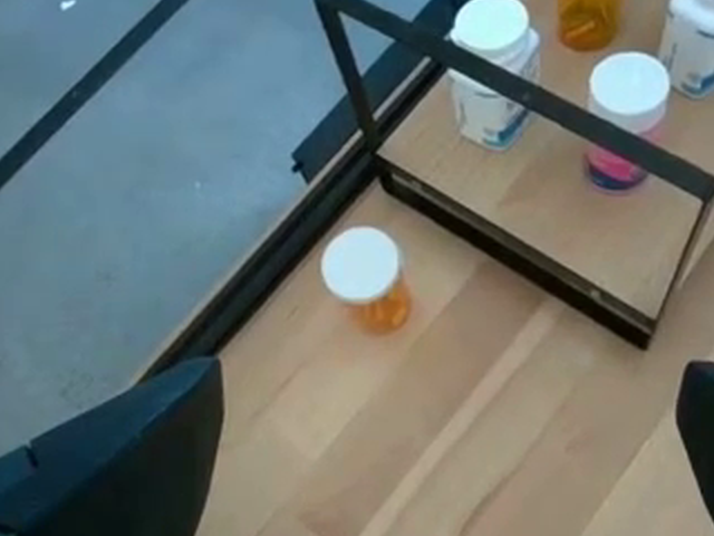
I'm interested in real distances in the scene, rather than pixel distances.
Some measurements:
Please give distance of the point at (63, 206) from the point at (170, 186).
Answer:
About 0.271 m.
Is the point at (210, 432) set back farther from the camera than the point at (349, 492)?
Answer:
No
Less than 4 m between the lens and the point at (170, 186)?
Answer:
Yes
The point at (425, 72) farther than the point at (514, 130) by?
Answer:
Around 0.085 m deeper.
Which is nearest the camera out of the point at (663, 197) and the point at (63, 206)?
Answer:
the point at (663, 197)
